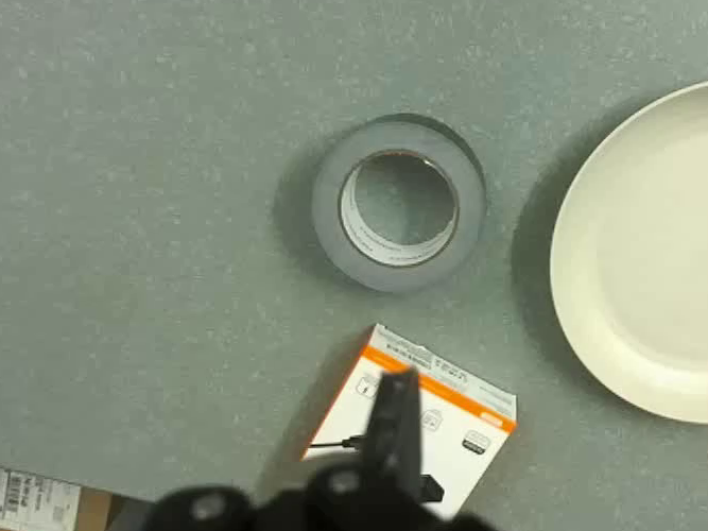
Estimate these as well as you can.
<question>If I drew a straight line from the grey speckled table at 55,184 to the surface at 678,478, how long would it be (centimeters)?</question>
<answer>~53.8 cm.</answer>
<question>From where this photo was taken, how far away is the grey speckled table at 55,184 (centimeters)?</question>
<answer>~61.9 cm.</answer>
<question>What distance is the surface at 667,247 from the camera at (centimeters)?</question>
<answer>~54.5 cm.</answer>
